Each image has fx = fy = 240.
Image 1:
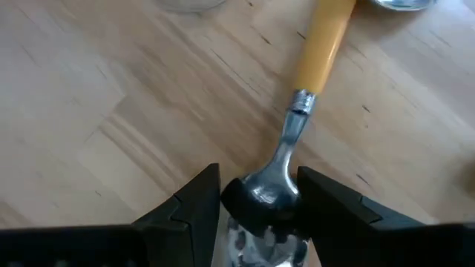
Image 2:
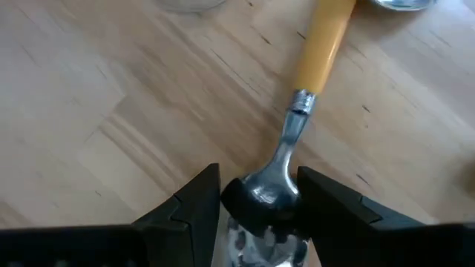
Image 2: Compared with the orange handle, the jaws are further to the left in the image.
